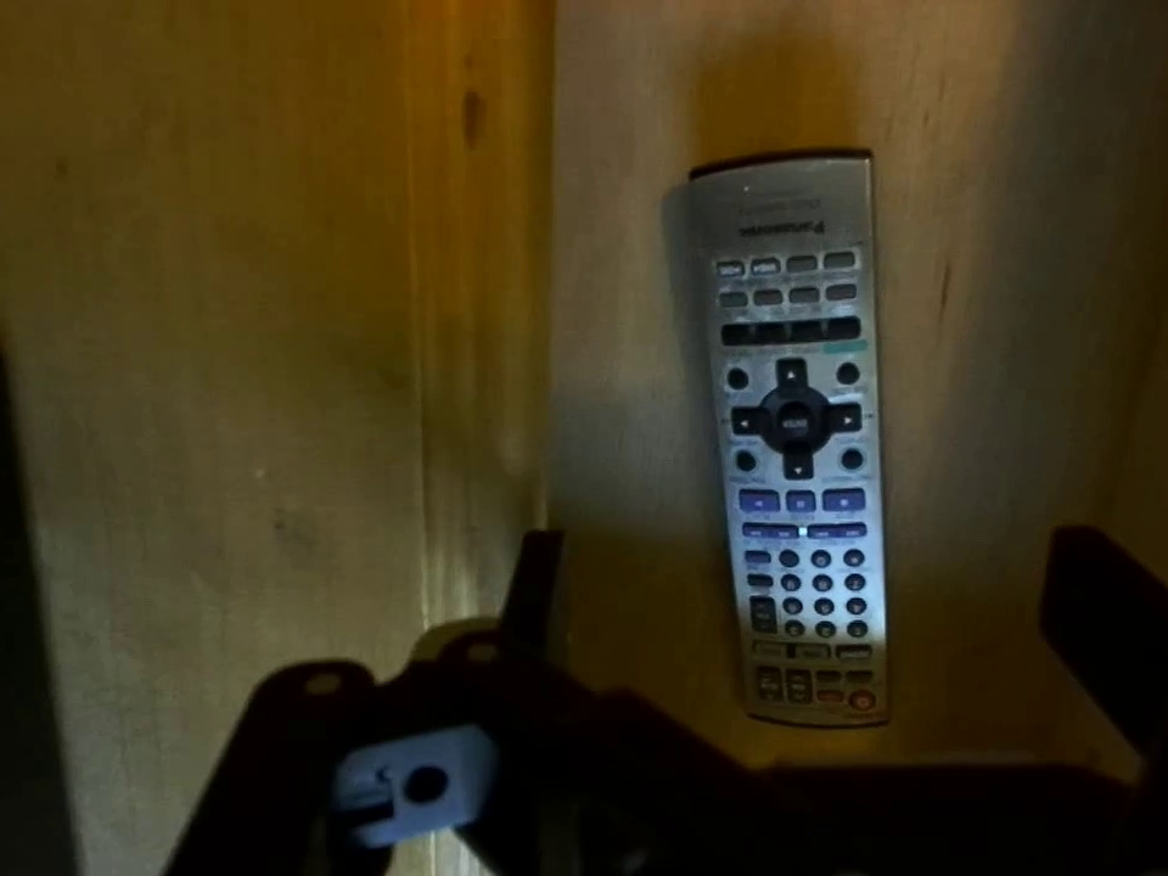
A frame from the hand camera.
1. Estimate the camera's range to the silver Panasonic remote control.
27.6 cm
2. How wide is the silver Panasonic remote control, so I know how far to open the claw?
4.9 cm
